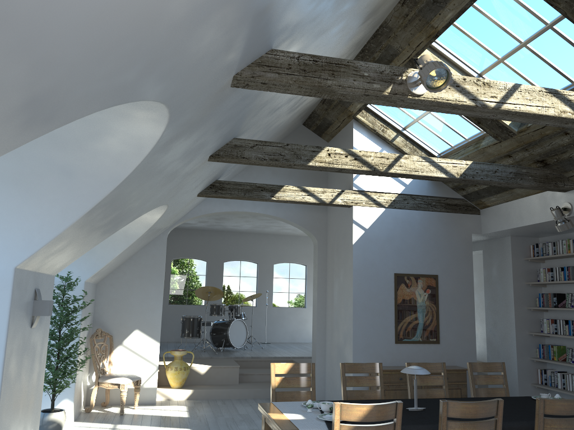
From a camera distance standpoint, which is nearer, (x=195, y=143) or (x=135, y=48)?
(x=135, y=48)

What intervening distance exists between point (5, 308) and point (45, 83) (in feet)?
7.82

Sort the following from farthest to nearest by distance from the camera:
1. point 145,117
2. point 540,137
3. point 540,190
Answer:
point 540,190
point 540,137
point 145,117

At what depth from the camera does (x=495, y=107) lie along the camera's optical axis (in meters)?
3.75

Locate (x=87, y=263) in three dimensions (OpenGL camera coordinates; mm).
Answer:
(-2679, -650, -6663)

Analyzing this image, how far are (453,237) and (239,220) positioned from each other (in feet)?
17.4

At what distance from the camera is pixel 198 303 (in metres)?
13.2

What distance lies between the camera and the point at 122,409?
6.92 meters

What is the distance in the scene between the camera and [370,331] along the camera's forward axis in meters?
7.36

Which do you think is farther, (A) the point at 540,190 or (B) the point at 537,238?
(B) the point at 537,238

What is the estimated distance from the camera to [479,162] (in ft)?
19.6

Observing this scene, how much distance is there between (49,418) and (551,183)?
656cm

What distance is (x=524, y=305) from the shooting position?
804 centimetres

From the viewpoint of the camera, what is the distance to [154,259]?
803 cm

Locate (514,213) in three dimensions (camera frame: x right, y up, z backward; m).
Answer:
(3.35, 0.03, -7.32)

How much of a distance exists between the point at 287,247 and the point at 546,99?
409 inches

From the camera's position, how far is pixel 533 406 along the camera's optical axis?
14.8 ft

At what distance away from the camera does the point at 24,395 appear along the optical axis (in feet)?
13.2

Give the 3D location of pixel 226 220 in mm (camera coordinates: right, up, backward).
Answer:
(-1434, -139, -11717)

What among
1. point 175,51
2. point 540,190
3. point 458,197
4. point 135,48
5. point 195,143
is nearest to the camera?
point 135,48

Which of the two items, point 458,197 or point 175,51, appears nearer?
point 175,51

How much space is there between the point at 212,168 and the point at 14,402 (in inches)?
127

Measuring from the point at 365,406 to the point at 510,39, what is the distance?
13.8 feet
